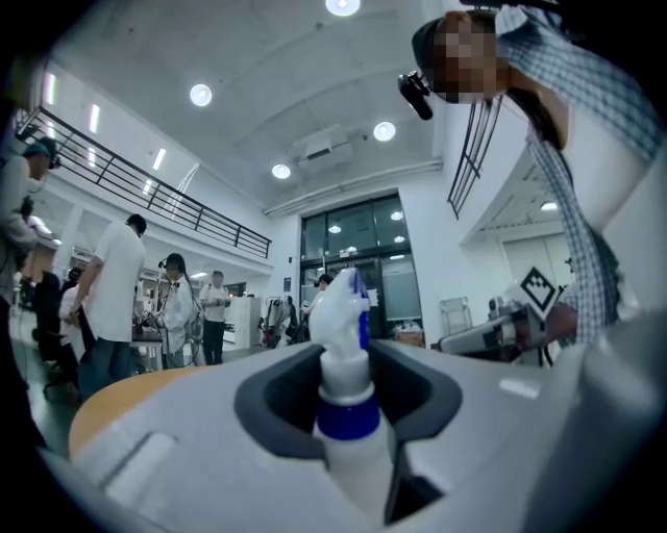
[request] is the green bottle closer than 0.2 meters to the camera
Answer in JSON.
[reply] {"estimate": null}
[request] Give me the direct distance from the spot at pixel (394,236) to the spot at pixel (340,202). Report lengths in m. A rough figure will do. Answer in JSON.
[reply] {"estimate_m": 1.7}
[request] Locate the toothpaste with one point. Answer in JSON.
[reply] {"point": null}
